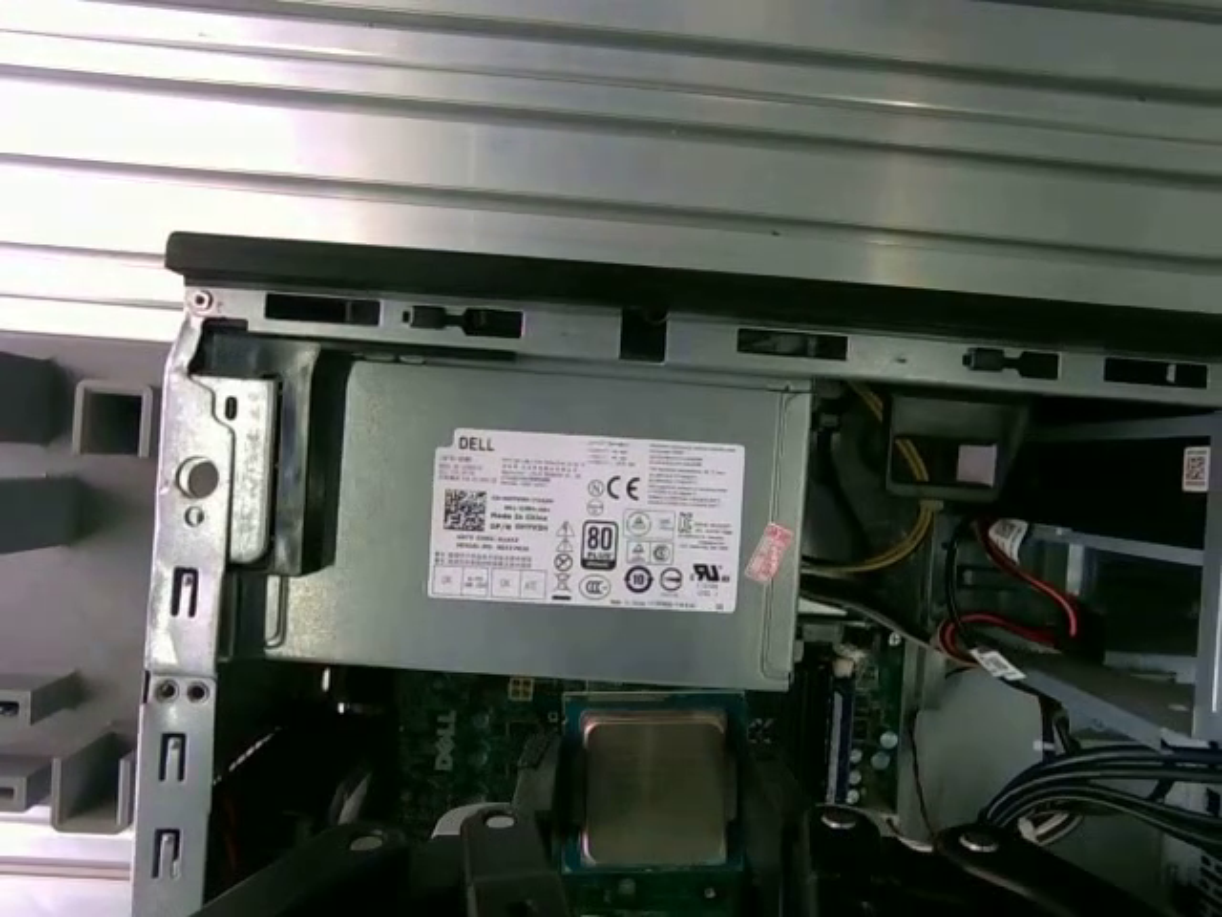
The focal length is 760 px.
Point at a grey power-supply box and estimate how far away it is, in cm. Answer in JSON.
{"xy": [556, 518], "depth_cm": 19.0}
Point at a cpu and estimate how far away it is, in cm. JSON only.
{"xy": [653, 788], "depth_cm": 15.1}
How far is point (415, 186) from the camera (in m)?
0.344
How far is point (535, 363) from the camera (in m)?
0.188
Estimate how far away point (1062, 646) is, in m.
0.264
